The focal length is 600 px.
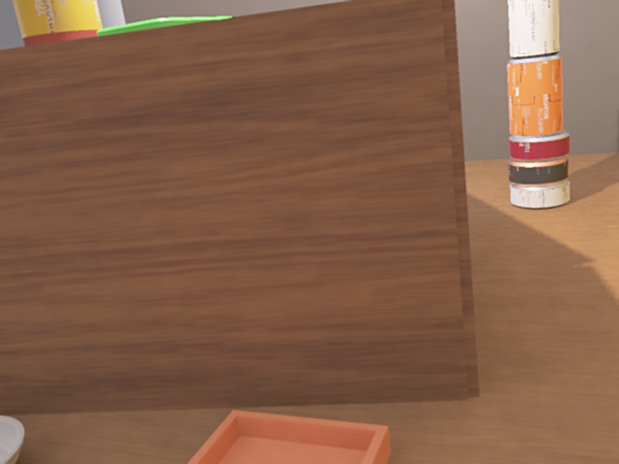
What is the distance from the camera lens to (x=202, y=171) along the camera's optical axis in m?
0.424

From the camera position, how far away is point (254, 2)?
4.382 feet

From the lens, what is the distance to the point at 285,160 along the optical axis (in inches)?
16.19

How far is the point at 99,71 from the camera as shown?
415 millimetres

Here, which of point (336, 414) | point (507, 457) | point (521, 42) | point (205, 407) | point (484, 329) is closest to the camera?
point (507, 457)

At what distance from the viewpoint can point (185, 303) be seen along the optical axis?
458mm

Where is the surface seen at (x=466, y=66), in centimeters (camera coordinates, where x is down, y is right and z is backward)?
(-33.8, 32.1, -121.7)

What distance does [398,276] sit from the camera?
1.385 feet

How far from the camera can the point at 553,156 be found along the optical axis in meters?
0.847

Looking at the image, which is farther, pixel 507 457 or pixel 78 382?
pixel 78 382

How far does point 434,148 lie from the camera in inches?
15.40

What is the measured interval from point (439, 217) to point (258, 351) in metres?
0.170

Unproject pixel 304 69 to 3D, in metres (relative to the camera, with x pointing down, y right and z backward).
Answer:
(-0.105, -0.003, -0.391)

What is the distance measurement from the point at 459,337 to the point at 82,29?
405mm

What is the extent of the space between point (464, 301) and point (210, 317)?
188 mm

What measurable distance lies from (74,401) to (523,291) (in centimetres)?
43.2

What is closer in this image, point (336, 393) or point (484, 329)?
point (336, 393)
